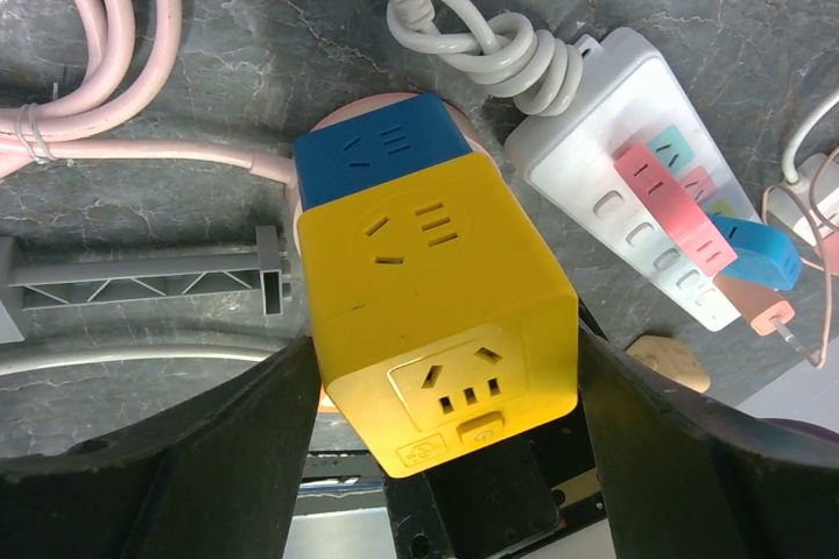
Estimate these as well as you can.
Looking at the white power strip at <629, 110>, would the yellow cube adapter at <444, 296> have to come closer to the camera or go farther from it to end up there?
farther

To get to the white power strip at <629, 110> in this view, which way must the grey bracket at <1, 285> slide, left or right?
right

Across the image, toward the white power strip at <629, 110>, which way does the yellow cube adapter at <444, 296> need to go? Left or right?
right

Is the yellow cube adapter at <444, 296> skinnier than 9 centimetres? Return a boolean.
true

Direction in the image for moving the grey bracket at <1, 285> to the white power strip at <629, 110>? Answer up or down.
up

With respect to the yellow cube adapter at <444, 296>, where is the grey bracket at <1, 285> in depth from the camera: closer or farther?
farther

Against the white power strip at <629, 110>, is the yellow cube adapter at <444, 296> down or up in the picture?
down

